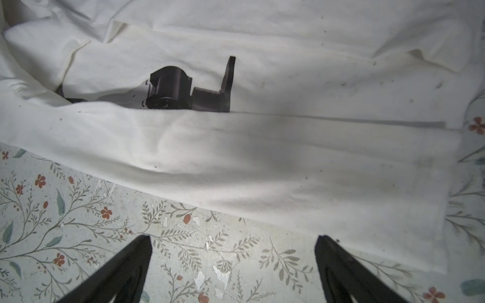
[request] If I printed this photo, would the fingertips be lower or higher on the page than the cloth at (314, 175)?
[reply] lower
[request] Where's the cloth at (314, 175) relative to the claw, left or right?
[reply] right
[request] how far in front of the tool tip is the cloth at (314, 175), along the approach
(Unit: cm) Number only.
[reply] 7.1
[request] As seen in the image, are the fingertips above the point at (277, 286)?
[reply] yes
